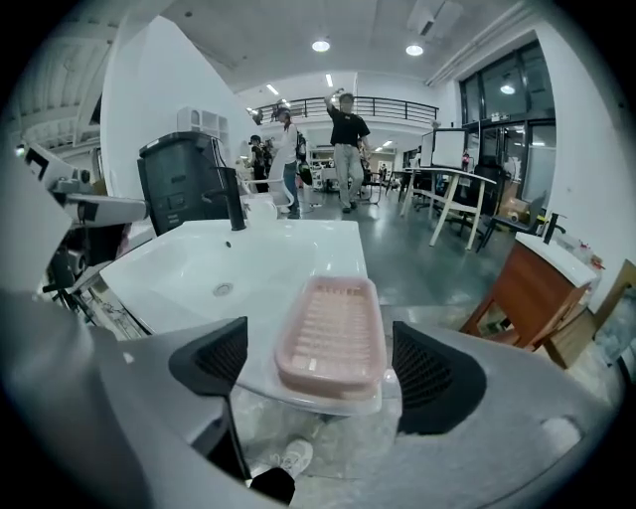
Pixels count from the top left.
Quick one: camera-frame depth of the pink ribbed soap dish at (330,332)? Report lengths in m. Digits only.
0.13

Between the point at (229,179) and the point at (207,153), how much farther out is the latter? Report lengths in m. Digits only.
0.51

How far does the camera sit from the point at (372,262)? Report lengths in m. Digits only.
1.07

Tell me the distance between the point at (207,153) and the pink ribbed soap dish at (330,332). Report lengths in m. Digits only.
1.38

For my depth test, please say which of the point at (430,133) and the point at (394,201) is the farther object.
point at (394,201)

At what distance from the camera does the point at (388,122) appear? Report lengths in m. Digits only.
3.84

